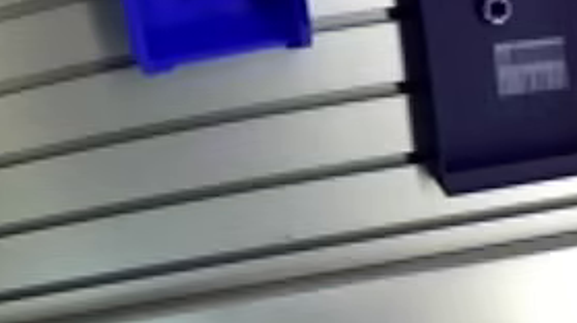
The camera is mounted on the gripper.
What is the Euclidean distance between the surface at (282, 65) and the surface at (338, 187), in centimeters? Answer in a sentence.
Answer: In the real scene, the surface at (282, 65) and the surface at (338, 187) are separated by 9.2 cm, point to point.
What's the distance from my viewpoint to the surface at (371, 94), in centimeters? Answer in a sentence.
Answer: Along the camera's viewing axis, the surface at (371, 94) is 53.4 cm out.
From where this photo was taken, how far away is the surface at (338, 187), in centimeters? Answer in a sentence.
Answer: The distance from the camera to the surface at (338, 187) is 54.3 cm.
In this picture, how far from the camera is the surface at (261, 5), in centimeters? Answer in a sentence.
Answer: As far as I can tell, the surface at (261, 5) is 50.0 cm from the camera.
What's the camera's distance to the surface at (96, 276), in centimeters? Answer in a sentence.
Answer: The surface at (96, 276) appears at a camera distance of 55.8 cm.
